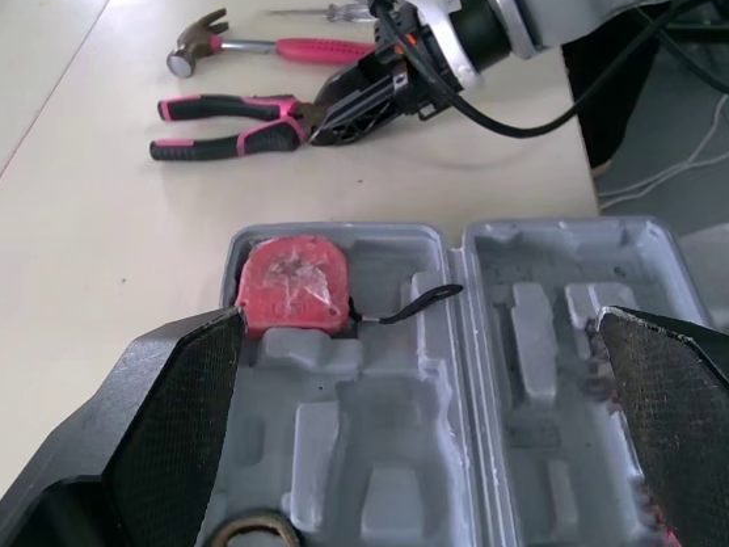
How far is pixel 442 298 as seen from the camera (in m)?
0.264

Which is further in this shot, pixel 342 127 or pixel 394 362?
pixel 342 127

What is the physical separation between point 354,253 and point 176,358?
0.224 m

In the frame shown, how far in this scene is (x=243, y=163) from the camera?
353 mm

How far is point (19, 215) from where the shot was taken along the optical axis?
1.110ft

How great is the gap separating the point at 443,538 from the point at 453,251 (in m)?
0.143

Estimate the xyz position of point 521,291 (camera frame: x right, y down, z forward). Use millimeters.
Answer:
(81, 10, 267)

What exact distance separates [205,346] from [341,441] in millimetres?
169

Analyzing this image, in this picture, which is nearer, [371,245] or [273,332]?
[273,332]

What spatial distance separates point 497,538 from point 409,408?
0.234 ft

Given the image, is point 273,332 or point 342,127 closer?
point 273,332

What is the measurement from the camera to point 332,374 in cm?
25.6

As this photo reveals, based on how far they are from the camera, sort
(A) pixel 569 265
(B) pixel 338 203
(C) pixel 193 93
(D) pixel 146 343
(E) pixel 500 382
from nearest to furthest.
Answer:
(D) pixel 146 343 → (E) pixel 500 382 → (A) pixel 569 265 → (B) pixel 338 203 → (C) pixel 193 93

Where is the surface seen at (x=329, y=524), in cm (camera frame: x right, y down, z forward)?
(-1.5, 10.7, 21.7)

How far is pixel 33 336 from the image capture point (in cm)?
28.3

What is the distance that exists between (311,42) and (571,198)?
0.224 metres

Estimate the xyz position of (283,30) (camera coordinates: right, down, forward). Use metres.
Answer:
(-0.070, -0.209, 0.446)

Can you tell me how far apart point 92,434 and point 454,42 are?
28.6 centimetres

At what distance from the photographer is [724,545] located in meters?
0.063

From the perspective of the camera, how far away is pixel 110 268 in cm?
30.9

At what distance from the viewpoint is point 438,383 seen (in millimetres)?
251

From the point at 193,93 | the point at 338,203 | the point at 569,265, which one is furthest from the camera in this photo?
the point at 193,93

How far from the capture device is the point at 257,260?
275mm
